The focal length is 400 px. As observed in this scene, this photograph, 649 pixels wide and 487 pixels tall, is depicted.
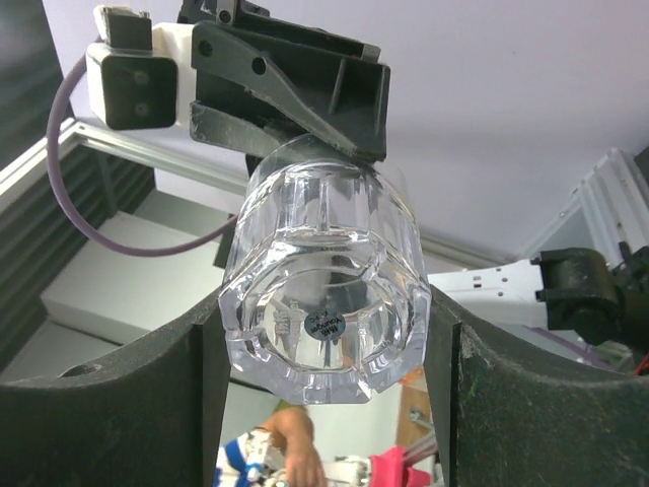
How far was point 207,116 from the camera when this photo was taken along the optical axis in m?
0.218

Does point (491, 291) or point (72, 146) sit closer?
point (491, 291)

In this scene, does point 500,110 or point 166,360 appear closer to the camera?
point 166,360

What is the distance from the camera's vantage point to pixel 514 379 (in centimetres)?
6.5

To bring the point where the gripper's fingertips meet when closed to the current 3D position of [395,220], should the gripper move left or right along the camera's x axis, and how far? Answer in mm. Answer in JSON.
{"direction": "right", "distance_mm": 23}

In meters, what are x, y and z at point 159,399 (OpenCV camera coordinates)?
(-0.033, 0.029, 0.076)

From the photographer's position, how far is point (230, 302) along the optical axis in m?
0.117

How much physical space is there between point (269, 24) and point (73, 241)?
3.024 meters

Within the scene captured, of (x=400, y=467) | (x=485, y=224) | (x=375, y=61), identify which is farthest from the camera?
(x=400, y=467)

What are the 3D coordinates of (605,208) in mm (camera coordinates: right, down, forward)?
(409, -60, 586)

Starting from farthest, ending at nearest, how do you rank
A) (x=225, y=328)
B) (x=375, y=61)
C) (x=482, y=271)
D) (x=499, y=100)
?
(x=499, y=100)
(x=482, y=271)
(x=375, y=61)
(x=225, y=328)

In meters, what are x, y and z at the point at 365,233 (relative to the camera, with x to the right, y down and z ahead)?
(0.010, -0.005, 0.120)

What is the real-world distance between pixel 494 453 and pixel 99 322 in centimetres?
302.2

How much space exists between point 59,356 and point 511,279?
9.856ft

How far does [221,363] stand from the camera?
0.385 ft

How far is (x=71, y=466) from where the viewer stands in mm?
56

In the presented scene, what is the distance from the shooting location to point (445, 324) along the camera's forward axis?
105mm

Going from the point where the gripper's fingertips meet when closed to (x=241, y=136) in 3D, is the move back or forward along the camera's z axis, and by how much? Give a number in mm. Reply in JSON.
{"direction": "forward", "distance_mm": 64}

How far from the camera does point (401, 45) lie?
554mm

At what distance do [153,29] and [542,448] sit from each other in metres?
0.258

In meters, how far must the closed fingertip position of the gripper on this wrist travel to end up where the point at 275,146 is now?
0.088

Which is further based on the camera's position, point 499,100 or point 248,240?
point 499,100

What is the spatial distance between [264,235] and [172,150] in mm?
767

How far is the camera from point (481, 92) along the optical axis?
1.903 feet

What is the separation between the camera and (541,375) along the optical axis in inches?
2.44

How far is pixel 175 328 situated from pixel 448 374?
0.070 metres

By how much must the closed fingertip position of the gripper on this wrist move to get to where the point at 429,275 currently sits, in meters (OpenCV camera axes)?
(0.125, 0.018, 0.354)
